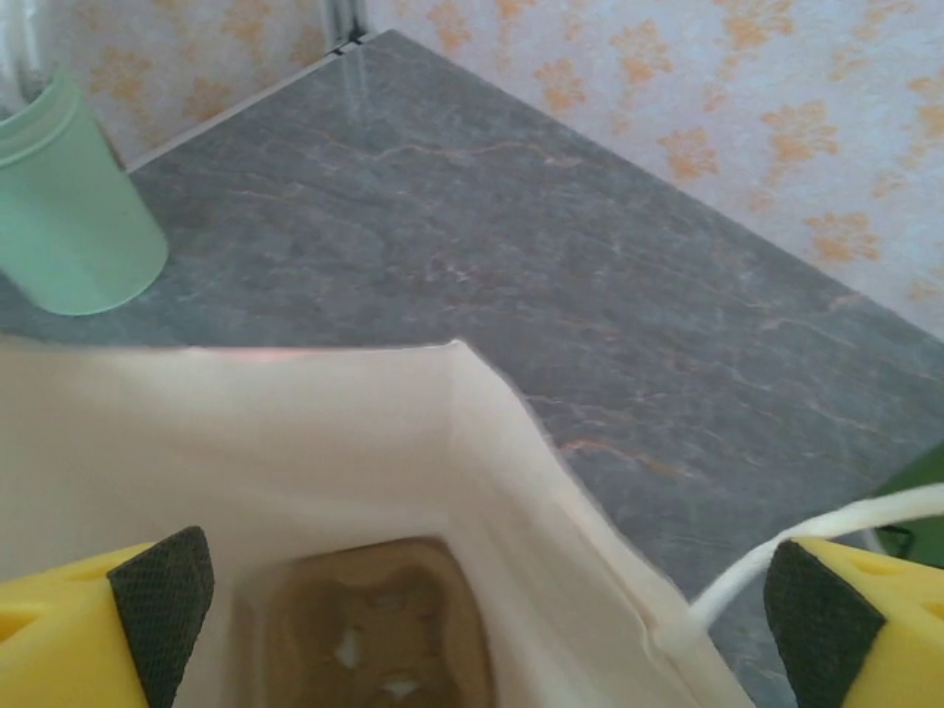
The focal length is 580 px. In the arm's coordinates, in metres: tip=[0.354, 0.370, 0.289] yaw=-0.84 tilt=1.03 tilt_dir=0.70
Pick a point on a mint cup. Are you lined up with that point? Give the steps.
Mint cup: pixel (74, 207)
Spot straight below the gripper: (457, 672)
Offset right in the picture ≈ -0.250 m
Offset up in the picture ≈ 0.256 m
Picture right, in the arm's axes = (cos(yaw), sin(yaw)) = (cos(-0.84), sin(-0.84)) = (0.667, -0.745)
Picture up, in the arm's axes = (-sin(yaw), cos(yaw)) = (0.745, 0.667)
Move = offset right × picture right + offset up × picture up = -0.250 × (0.667, -0.745) + 0.256 × (0.745, 0.667) = (0.024, 0.357) m
Goal = tip + move = (0.354, 0.370) + (0.024, 0.357) = (0.378, 0.727) m
Distance to move = √(0.024² + 0.357²) = 0.358 m
Lined up (within 0.02 m)? 0.358 ≥ 0.02, so no
